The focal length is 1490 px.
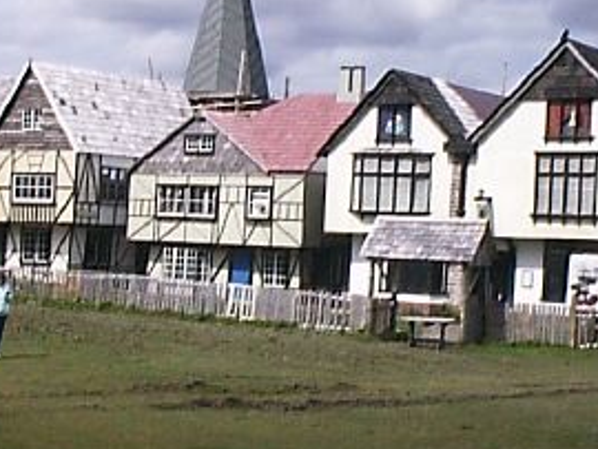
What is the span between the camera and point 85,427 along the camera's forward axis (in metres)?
21.0

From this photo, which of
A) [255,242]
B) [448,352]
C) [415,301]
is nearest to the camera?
[448,352]

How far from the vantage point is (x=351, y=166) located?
5216cm

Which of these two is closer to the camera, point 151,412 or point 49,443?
point 49,443

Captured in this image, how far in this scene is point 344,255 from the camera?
187 ft

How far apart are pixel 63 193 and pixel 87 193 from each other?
3.29 feet

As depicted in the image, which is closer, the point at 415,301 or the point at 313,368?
the point at 313,368

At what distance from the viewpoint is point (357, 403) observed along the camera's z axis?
25.6 metres

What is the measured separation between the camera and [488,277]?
1886 inches

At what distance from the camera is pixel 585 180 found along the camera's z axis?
47.0 meters

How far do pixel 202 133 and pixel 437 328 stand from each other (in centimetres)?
1933

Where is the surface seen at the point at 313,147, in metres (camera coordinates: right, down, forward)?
(0.54, -2.94, 56.40)

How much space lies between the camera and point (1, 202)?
62580 mm

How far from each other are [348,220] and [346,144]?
2.64 m

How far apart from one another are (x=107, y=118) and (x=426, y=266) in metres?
20.7

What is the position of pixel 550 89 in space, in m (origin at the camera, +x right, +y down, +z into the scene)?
(7.99, -4.31, 47.56)

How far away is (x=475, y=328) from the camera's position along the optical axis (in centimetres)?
4241

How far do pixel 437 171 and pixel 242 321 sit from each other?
9.22 m

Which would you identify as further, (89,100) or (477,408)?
(89,100)

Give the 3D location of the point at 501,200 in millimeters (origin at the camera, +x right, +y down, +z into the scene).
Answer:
(6562, -796, 48488)

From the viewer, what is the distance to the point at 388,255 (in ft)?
155

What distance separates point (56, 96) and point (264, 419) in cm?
4144

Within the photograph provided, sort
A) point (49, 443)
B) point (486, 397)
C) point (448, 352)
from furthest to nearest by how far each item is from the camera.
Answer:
1. point (448, 352)
2. point (486, 397)
3. point (49, 443)
